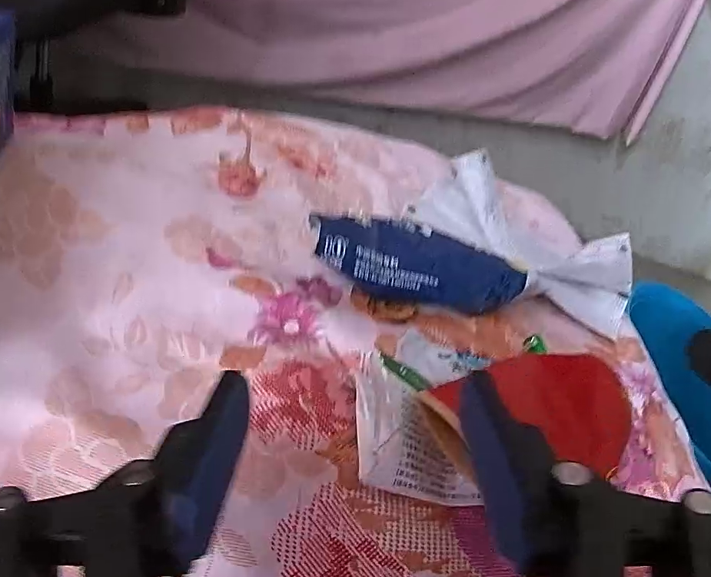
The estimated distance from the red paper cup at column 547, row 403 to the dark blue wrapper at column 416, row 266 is 9 centimetres.
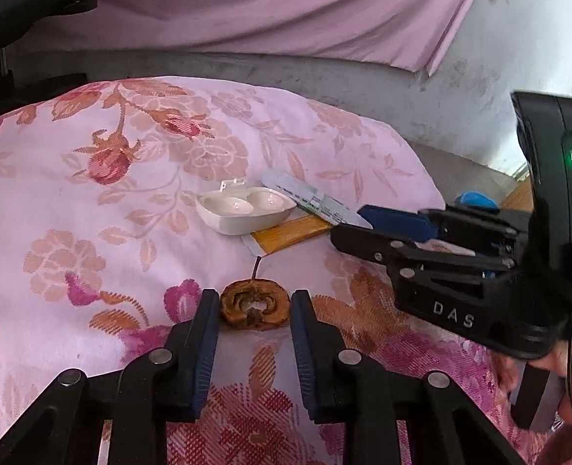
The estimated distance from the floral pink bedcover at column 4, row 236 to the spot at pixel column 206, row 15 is 89 centimetres.
